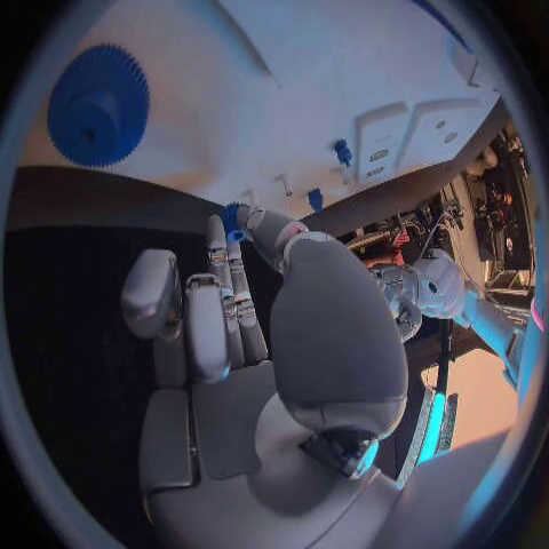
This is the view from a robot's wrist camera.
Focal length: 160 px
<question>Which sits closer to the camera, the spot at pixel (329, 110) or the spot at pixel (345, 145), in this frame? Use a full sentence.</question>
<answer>Looking at the spot at pixel (329, 110) and the spot at pixel (345, 145), what sits nearer the lens is the spot at pixel (329, 110).</answer>
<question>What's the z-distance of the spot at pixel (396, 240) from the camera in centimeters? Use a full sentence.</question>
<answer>The estimated depth of the spot at pixel (396, 240) from the camera is 112 cm.</answer>
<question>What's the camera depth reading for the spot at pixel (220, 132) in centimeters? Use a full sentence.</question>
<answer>In this image, the depth of the spot at pixel (220, 132) is roughly 9 cm.</answer>
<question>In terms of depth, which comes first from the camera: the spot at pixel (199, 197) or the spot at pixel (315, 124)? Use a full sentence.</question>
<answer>Weighing the spot at pixel (199, 197) against the spot at pixel (315, 124) for camera distance, the nearer is the spot at pixel (315, 124).</answer>
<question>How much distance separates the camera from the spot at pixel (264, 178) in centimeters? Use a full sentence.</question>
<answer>From the lens, the spot at pixel (264, 178) is about 16 cm away.</answer>
